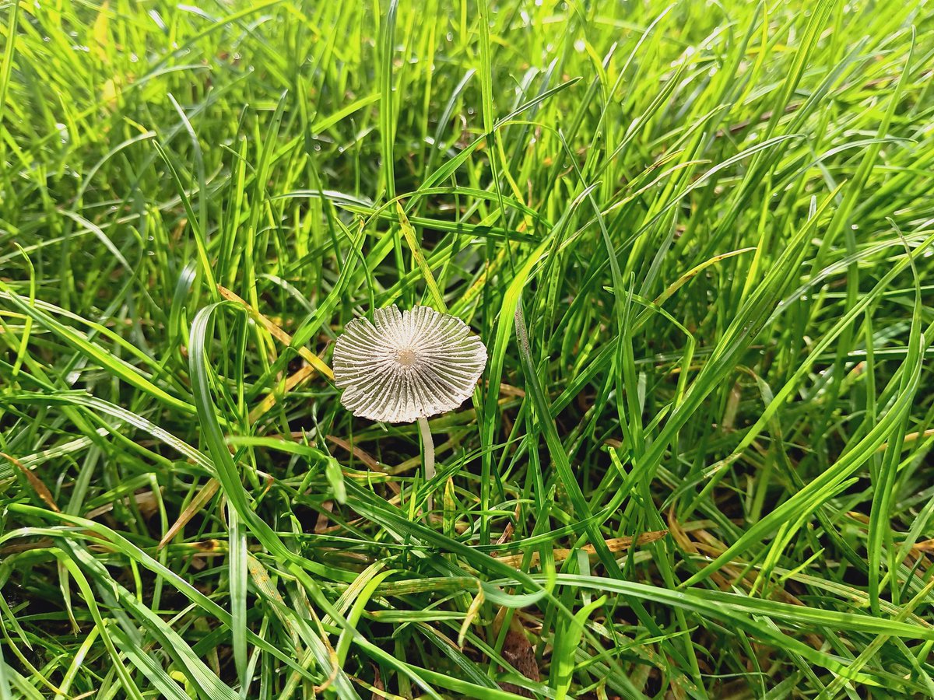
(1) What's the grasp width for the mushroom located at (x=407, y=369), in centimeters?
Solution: 2.2 cm.
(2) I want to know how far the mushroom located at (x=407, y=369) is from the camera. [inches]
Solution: 5.4 in.
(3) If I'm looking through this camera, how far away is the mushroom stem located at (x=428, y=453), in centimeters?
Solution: 13.8 cm.
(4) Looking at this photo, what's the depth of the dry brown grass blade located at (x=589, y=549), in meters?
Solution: 0.144 m.
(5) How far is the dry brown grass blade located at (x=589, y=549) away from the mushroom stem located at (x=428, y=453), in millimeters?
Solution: 30 mm.
